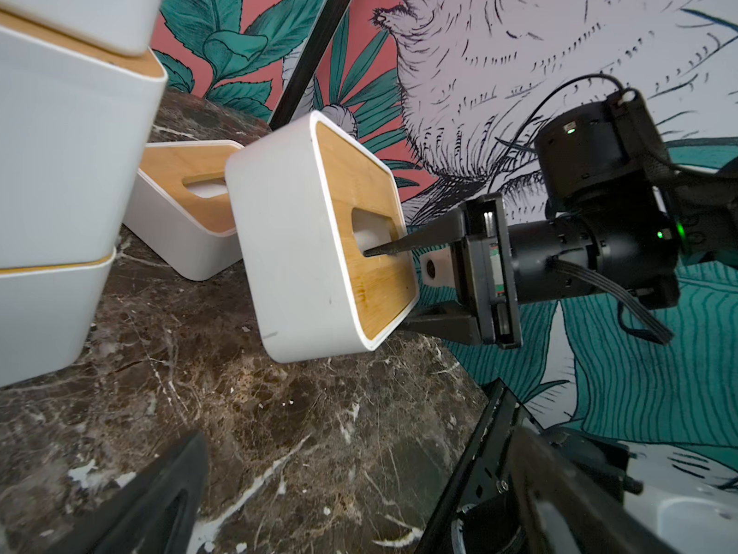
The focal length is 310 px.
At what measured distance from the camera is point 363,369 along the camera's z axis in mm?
363

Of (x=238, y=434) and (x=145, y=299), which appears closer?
(x=238, y=434)

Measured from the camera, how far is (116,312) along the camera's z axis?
23.2 centimetres

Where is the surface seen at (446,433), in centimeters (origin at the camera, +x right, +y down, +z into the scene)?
(9.2, 17.5, 38.3)

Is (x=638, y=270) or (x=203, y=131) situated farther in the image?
(x=203, y=131)

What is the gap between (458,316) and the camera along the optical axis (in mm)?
212

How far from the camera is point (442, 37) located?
54.7 cm

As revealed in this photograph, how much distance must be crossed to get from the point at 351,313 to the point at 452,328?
0.305 ft

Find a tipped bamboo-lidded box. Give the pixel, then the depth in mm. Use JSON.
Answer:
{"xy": [304, 239], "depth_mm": 152}

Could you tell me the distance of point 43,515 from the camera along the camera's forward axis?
0.150 meters

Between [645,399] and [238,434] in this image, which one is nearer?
[238,434]

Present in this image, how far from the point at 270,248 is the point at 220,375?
0.149 metres

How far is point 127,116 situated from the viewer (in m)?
0.113

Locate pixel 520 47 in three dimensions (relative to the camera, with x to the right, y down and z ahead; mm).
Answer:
(234, -335, 485)

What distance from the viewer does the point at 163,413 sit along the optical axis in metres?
0.210

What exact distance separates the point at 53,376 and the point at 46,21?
0.632ft

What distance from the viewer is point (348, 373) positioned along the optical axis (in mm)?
344

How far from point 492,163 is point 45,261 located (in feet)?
1.815
